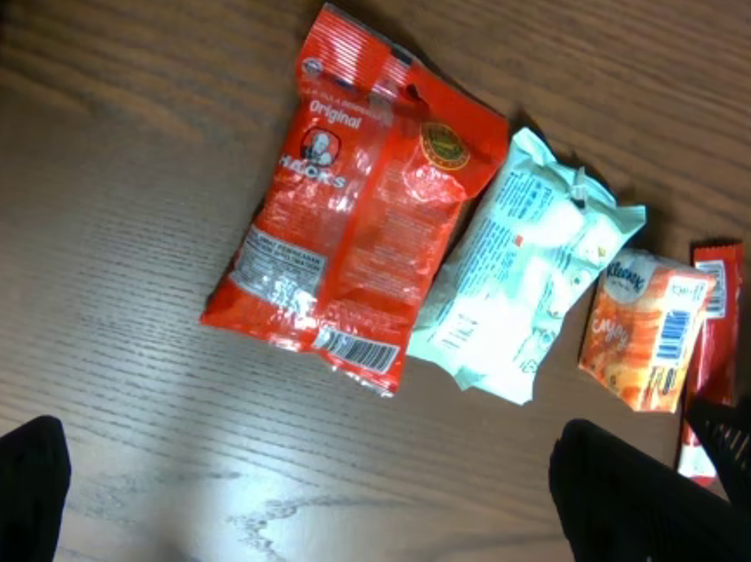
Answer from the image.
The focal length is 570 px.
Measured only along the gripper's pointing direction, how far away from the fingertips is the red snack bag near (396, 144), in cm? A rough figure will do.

18cm

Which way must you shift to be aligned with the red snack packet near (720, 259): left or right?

right

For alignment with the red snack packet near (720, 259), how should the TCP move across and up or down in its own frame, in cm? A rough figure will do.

right by 24cm / down by 7cm

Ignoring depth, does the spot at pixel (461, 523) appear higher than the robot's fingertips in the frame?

no

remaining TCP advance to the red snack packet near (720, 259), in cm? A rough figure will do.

21cm

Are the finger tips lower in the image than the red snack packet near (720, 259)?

yes

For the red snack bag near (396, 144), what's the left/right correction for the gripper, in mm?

right by 42mm

